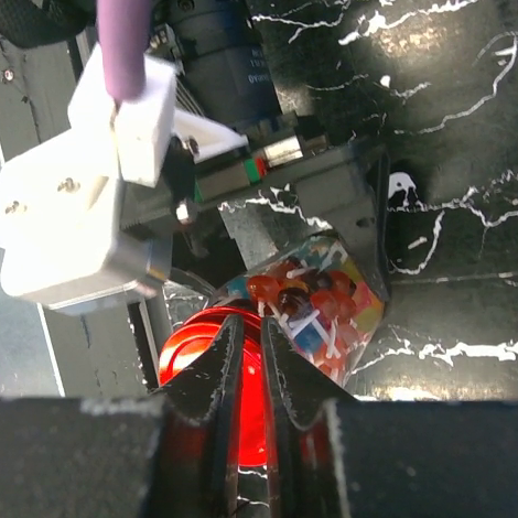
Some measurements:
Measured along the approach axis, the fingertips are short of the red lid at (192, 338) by 0.7 centimetres.
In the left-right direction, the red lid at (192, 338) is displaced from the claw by 2.3 centimetres to the left.
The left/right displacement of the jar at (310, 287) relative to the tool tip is 2.7 centimetres to the right.
